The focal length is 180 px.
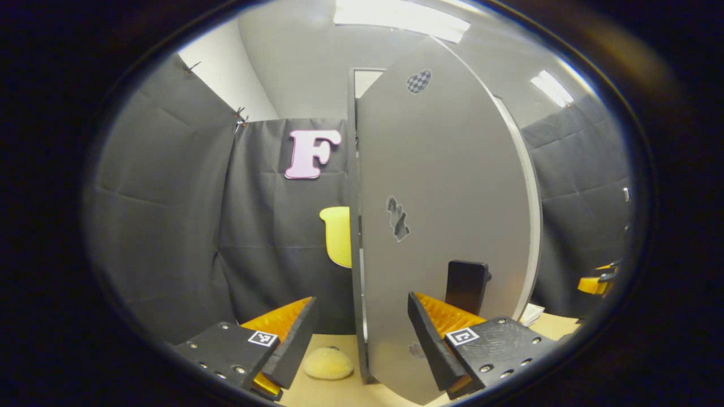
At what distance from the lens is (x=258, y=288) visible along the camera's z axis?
70.7 cm

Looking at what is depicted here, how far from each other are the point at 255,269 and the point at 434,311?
2.919 ft

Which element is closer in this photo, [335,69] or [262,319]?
[262,319]

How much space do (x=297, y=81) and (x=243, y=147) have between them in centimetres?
162.1

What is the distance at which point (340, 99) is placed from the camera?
7.086 feet

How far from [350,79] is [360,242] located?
1.543 ft

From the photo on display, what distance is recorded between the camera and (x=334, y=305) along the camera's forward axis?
0.787m

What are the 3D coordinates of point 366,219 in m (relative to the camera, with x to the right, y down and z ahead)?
(0.009, 0.027, 0.316)

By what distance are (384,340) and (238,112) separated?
4.914ft

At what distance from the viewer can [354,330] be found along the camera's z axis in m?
0.784

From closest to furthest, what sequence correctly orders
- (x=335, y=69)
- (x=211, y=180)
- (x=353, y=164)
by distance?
1. (x=353, y=164)
2. (x=211, y=180)
3. (x=335, y=69)

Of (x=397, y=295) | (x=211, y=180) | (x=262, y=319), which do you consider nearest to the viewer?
(x=262, y=319)

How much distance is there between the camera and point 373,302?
0.930ft

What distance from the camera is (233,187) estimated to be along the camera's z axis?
0.790 m

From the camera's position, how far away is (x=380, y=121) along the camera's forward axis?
283mm

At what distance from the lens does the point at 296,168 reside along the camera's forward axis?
0.906 metres

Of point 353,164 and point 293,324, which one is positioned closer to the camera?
point 293,324

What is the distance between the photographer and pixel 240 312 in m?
0.623

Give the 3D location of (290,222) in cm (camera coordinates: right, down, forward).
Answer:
(-34.8, 9.3, 83.4)

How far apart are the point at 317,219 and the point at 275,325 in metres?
0.802

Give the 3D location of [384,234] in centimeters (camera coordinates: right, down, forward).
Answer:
(3.4, 5.0, 26.8)

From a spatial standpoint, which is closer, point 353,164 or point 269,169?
point 353,164

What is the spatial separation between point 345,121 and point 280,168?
545 millimetres
